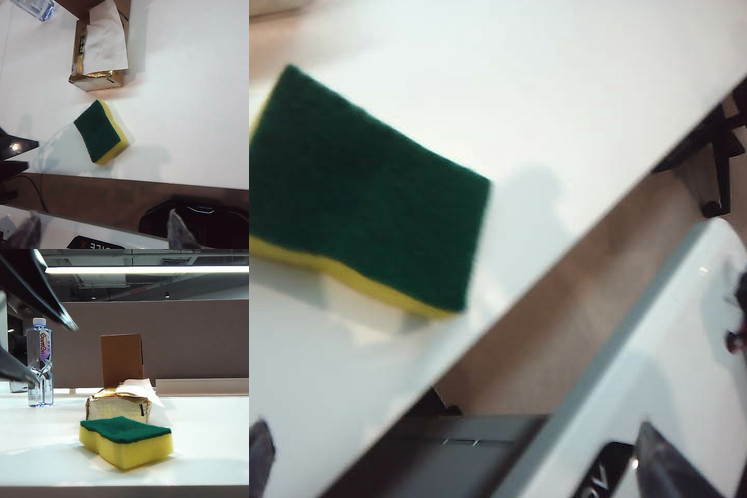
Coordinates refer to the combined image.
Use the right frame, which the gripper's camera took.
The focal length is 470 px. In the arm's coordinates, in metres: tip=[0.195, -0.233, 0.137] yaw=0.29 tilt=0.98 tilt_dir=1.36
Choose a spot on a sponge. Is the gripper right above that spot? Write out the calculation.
Sponge: at (350, 198)
Where the gripper would land: (296, 417)
Gap right in the image ≈ -0.001 m
Gap up in the image ≈ 0.083 m
Image right, in the arm's axes = (cos(yaw), sin(yaw)) = (cos(0.29), sin(0.29)) = (0.958, 0.286)
Image up, in the arm's axes = (-sin(yaw), cos(yaw)) = (-0.286, 0.958)
Move = gap right × image right + gap up × image up = -0.001 × (0.958, 0.286) + 0.083 × (-0.286, 0.958) = (-0.025, 0.079) m
Goal = tip + move = (0.195, -0.233) + (-0.025, 0.079) = (0.170, -0.154) m
Length of the move = √((-0.025)² + 0.079²) = 0.083 m
Lined up (within 0.02 m)? 0.083 ≥ 0.02, so no
